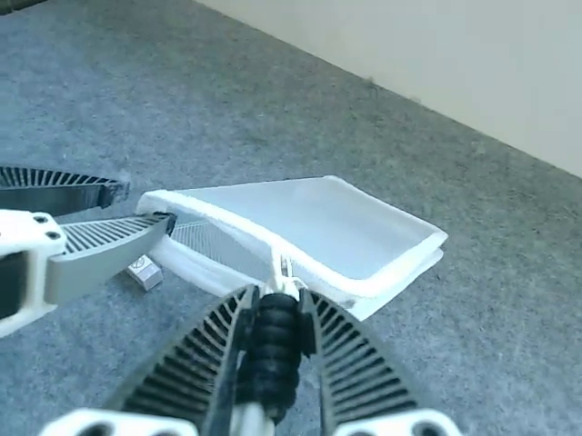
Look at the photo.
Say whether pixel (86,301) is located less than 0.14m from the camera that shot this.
no
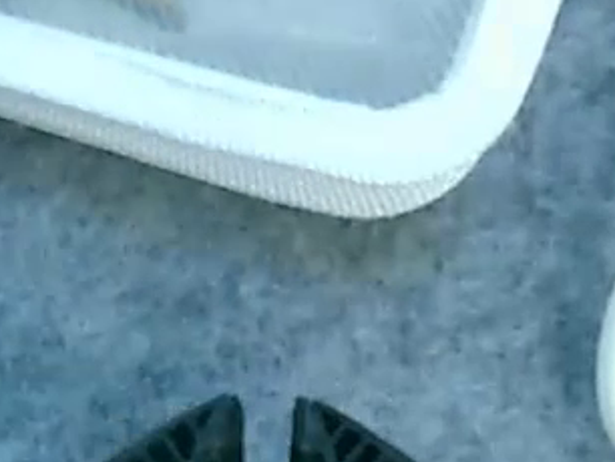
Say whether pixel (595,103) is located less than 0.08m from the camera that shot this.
no
